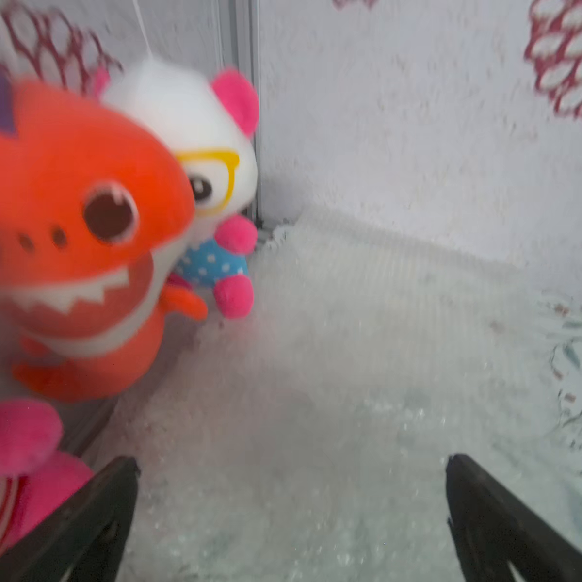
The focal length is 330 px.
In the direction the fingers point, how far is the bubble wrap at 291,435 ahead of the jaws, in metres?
About 0.112 m along the axis.
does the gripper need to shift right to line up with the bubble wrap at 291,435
nope
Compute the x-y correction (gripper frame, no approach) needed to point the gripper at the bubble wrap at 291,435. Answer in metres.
You'd move 0.011 m left and 0.119 m down.
